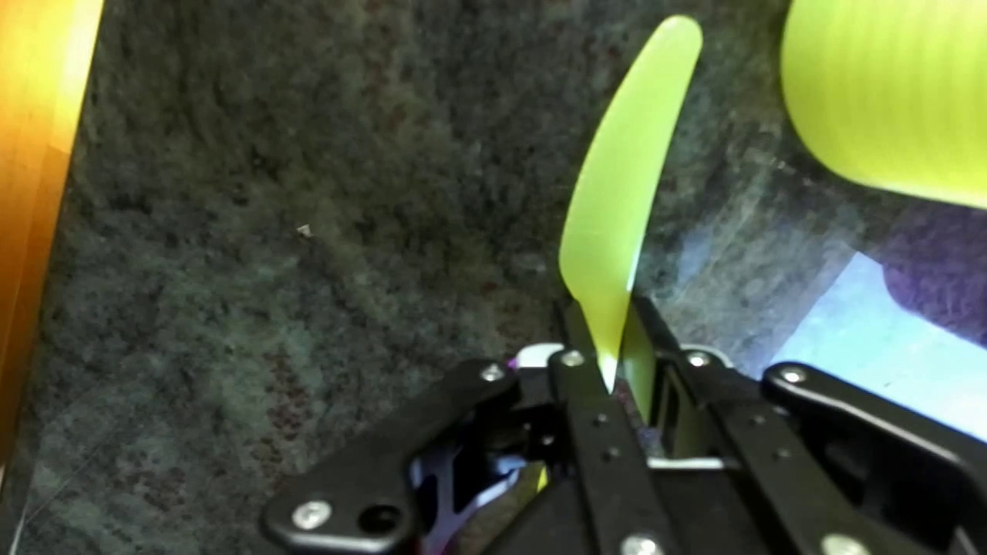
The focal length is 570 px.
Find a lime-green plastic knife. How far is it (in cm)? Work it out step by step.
Location: (634, 154)
Edge pixels: (575, 184), (652, 204)
Size in the image = √((652 − 575)² + (204 − 184)²) = 80 px
Physical size ≈ 2.2 cm
Depth = focal length × physical size / size in the image = 570 × 2.2 / 80 = 15.7 cm
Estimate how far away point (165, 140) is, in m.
0.151
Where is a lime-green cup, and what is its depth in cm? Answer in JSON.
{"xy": [894, 92], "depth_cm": 11.8}
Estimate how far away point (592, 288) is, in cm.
16.4
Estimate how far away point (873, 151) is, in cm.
13.2
